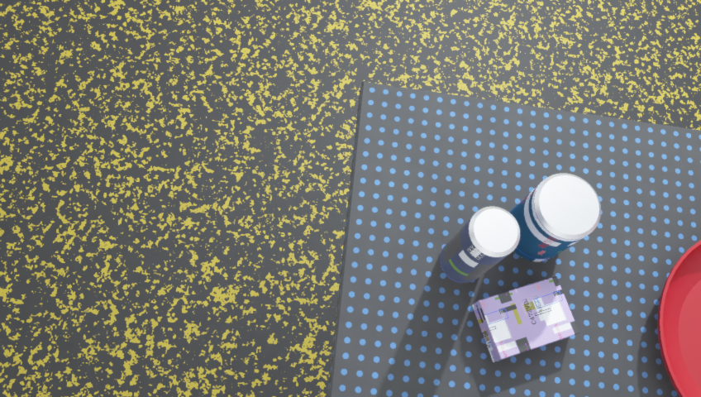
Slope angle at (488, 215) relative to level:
1°
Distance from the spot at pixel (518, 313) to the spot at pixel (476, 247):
133 millimetres
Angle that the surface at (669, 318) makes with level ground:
30°
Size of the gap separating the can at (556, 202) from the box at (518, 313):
23 millimetres
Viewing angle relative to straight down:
19°
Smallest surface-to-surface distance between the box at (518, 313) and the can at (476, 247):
25 millimetres
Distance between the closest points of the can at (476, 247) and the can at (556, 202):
34 millimetres
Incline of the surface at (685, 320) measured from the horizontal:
0°
